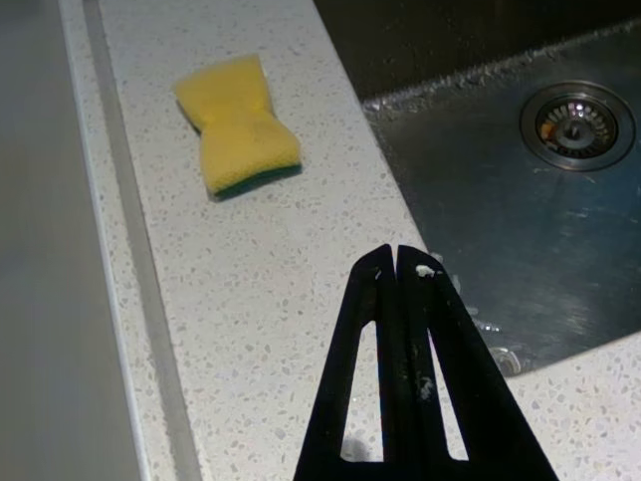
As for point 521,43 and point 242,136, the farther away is point 521,43.
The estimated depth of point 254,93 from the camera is 42.4cm.
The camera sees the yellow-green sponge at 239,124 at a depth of 41.0cm.
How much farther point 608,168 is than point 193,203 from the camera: 19.0cm.
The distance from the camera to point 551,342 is 51.9cm.
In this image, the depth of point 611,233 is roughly 56.4cm.
